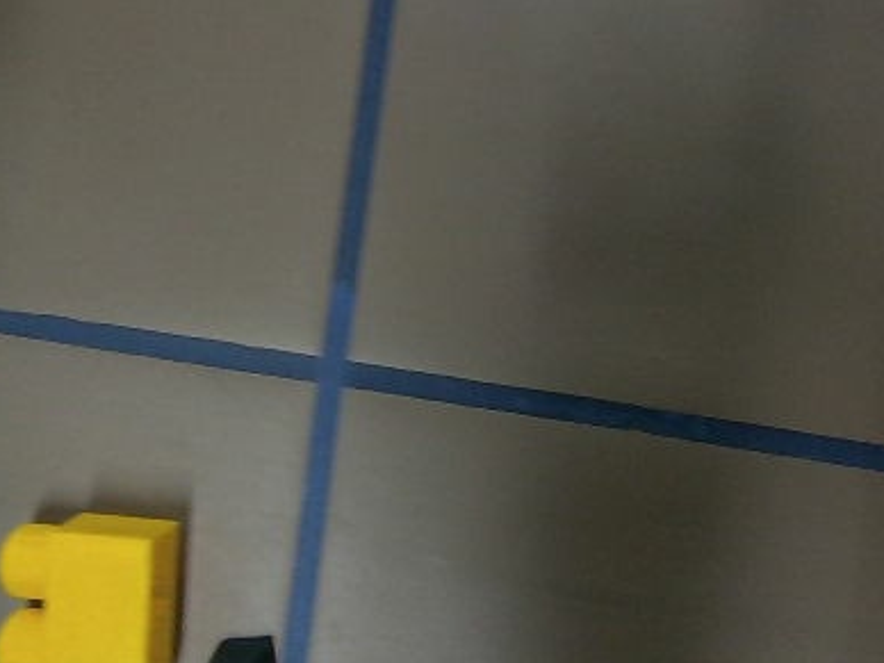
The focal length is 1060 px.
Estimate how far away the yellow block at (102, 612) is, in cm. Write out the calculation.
Physical size ≈ 5.8 cm
Endpoints: (23, 608), (176, 616)
Apparent size = √((176 − 23)² + (616 − 608)²) = 153 px
Distance = focal length × physical size ÷ apparent size = 1060 × 5.8 ÷ 153 = 40.2 cm
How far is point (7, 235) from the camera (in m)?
0.405
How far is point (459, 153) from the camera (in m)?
0.408
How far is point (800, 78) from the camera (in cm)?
41.1
